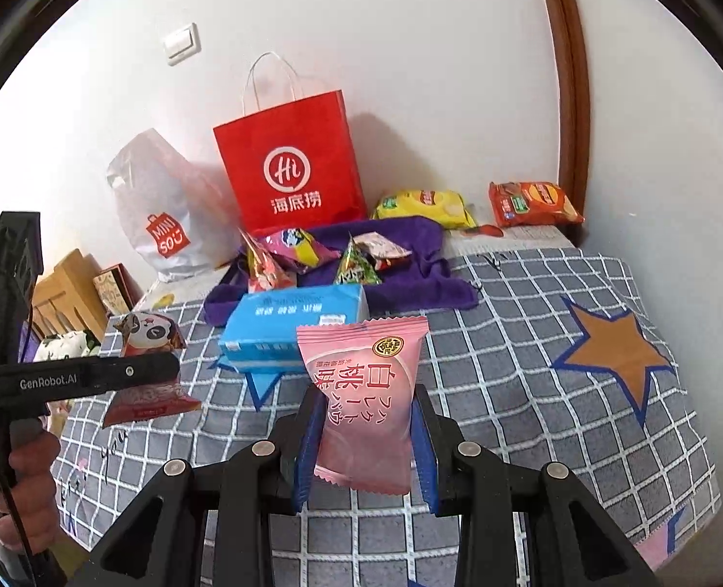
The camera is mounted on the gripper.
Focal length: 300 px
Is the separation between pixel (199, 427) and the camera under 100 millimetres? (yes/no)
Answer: No
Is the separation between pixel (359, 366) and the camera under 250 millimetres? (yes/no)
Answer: Yes
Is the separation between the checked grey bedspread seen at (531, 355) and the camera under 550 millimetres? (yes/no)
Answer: Yes
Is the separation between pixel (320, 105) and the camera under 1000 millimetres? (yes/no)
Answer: Yes
